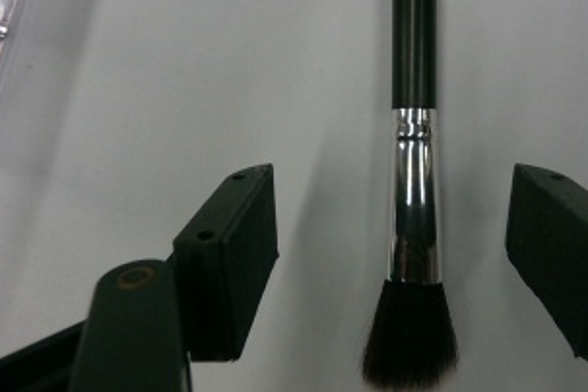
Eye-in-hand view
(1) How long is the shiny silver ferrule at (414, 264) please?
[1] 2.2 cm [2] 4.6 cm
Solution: 2
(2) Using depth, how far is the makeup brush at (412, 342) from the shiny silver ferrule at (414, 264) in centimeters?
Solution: 1.9 cm
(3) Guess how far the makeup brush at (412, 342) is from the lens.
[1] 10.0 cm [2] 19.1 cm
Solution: 1
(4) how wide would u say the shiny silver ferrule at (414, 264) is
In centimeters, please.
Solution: 1.1 cm
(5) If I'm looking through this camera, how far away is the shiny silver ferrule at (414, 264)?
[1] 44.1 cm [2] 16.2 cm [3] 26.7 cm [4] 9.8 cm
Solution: 4
